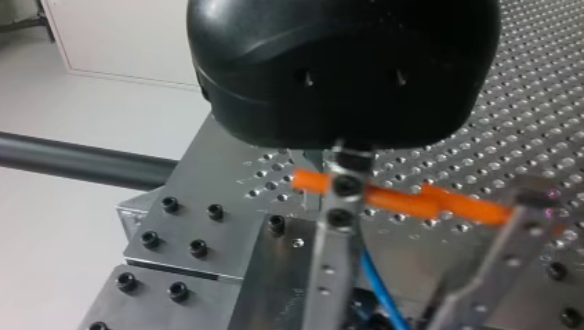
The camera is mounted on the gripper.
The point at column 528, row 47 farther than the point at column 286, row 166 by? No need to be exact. 16 centimetres.
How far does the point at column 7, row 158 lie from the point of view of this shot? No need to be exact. 36 centimetres.
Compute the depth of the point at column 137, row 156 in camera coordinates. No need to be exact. 36 centimetres.
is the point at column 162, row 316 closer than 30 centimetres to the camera Yes.
